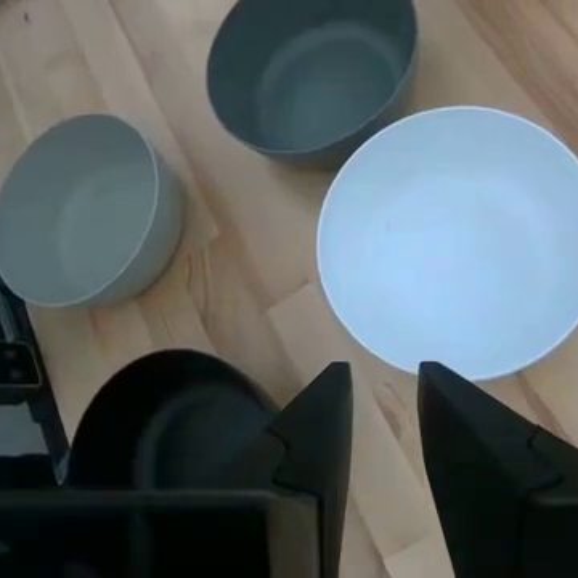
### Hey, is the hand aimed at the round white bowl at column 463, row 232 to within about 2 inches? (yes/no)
no

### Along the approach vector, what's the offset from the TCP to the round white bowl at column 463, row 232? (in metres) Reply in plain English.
Only counting the approach direction, the round white bowl at column 463, row 232 is forward of the fingertip plane by 0.248 metres.

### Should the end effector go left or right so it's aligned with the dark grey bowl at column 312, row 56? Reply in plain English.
In this image, the dark grey bowl at column 312, row 56 sits on the gripper's left.

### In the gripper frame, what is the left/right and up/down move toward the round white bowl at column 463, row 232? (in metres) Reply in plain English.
The sideways and vertical offset from the gripper's axis to the round white bowl at column 463, row 232 is 0.070 metres right and 0.030 metres down.

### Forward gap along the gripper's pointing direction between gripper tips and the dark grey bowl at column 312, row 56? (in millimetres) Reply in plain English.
Projected onto the approach axis, the distance from the fingertips to the dark grey bowl at column 312, row 56 comes to 378 millimetres.

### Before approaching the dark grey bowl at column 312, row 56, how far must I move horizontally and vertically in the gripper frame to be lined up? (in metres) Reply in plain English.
In the end effector's frame, pointing the fingers straight at the dark grey bowl at column 312, row 56 calls for a shift of 0.037 metres left and 0.087 metres up.

